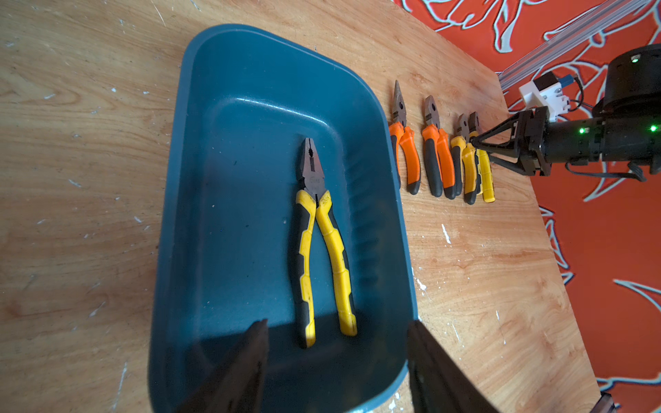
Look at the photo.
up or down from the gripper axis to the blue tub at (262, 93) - up
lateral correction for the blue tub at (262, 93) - left
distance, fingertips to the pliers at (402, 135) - 0.274 meters
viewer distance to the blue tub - 0.218 meters
